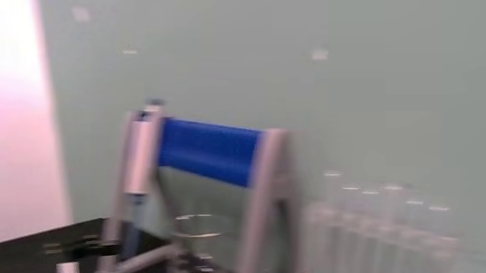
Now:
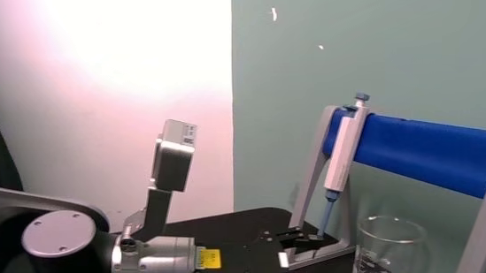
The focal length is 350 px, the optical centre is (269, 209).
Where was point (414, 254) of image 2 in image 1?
[219, 246]
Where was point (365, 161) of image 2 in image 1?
[166, 163]
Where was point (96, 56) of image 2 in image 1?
out of view
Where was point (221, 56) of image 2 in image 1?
[29, 56]
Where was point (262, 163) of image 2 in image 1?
[91, 173]
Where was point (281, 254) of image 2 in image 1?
[64, 265]
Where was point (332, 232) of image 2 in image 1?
[165, 235]
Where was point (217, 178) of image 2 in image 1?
[44, 192]
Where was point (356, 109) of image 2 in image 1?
[150, 113]
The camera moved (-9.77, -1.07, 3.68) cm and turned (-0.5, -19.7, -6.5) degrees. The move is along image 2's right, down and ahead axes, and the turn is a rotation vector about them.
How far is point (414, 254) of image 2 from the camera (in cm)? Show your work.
In image 1: (219, 246)
Lens distortion: small
Without the rotation = (219, 246) rotated by (0.5, 19.7, 6.5) degrees = (337, 244)
Parallax in x = 337 - 414 = -77 px
Pixels from centre = 337 - 269 = 68 px
Depth = (focal length * move right - pixels from centre * move ahead) / parallax = (350 * (-9.77) - 68 * 3.68) / (-77) = (-3419.5 - 250.24) / (-77) = -3669.74 / (-77) = 47.7 cm
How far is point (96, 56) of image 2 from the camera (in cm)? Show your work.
In image 1: out of view, so can't triangulate
Depth ~ 85.4 cm
